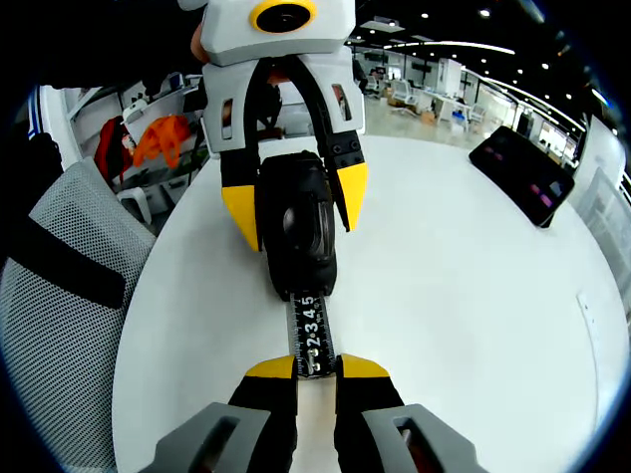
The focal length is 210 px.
Question: What is the true 3D distance from the spot at (x=184, y=394) to the spot at (x=242, y=340)? In meters, please.
Answer: 0.065 meters

Question: Which has the larger distance to the camera, the spot at (x=300, y=121) or the spot at (x=301, y=372)?
Answer: The spot at (x=300, y=121)

Question: Length of the straight line joining the spot at (x=301, y=372) and the spot at (x=258, y=243)? In meters, please.
Answer: 0.089 meters

Question: Is it the spot at (x=230, y=220) or the spot at (x=253, y=420) that's closer to the camera?
Answer: The spot at (x=253, y=420)

